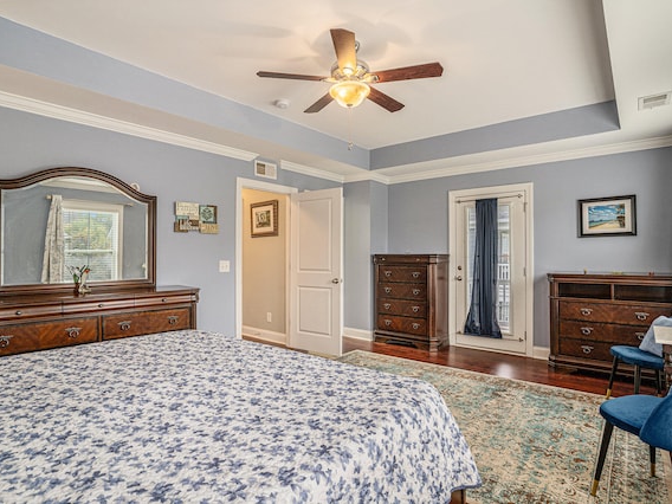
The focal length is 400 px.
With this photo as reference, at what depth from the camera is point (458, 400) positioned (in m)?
3.15

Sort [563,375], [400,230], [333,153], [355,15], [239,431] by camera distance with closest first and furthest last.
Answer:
[239,431]
[355,15]
[563,375]
[333,153]
[400,230]

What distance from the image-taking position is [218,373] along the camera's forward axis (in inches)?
60.8

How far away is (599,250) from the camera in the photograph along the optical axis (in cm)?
417

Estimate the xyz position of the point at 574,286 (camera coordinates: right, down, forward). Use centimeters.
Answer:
(253, 37, 418)

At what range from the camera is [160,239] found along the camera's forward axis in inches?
144

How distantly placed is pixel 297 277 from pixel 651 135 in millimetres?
3970

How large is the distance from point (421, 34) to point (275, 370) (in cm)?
221

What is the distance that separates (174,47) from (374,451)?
2.76m

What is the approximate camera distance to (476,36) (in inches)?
99.2

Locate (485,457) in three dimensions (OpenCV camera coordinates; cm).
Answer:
(87, 119, 230)

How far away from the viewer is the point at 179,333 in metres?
2.32

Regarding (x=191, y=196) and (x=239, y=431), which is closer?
(x=239, y=431)

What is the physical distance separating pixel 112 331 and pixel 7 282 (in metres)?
0.77

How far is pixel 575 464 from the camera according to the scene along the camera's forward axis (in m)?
2.22

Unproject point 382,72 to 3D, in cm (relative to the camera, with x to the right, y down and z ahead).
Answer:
(29, -110, 243)

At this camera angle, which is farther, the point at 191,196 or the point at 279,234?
the point at 279,234

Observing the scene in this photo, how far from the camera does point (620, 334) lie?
12.1 feet

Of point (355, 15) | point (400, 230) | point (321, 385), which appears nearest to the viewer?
point (321, 385)

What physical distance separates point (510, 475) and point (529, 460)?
0.21m

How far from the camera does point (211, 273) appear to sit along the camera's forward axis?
4.07 m

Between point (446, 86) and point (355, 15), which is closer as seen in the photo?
point (355, 15)

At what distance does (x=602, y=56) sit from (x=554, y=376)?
2.78 meters
